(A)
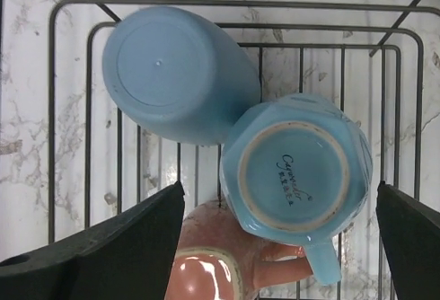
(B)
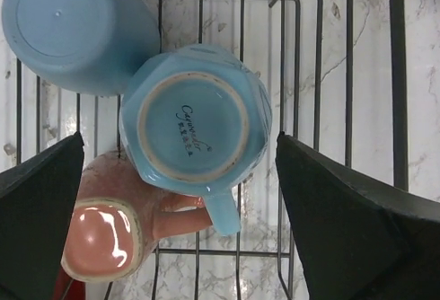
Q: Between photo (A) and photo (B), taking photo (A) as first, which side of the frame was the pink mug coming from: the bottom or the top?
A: the bottom
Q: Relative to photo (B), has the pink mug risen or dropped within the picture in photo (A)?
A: dropped
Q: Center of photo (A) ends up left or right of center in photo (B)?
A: left
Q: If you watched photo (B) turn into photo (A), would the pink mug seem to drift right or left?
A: right
